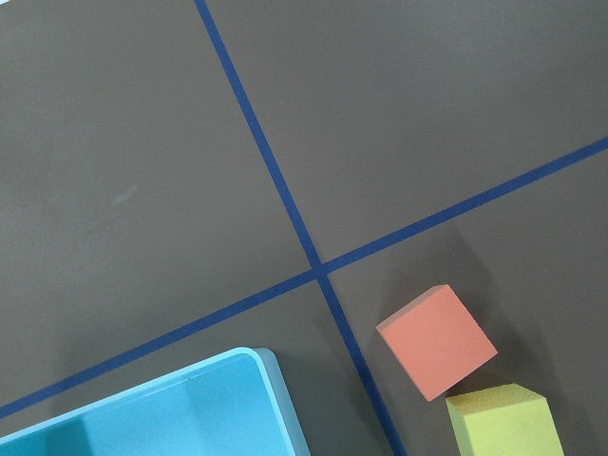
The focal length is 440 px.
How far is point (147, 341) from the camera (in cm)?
40.6
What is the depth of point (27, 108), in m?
0.449
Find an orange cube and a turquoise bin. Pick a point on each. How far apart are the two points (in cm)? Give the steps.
Orange cube: at (433, 336), depth: about 32.9 cm
Turquoise bin: at (222, 406), depth: about 38.9 cm
Offset in the image plane: about 18.4 cm
Depth offset = 38.9 - 32.9 = 6.0 cm
Total distance = sqrt(offset in the image plane^2 + depth offset^2) = sqrt(18.4^2 + 6.0^2) = 19.4 cm
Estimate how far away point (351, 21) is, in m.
0.434
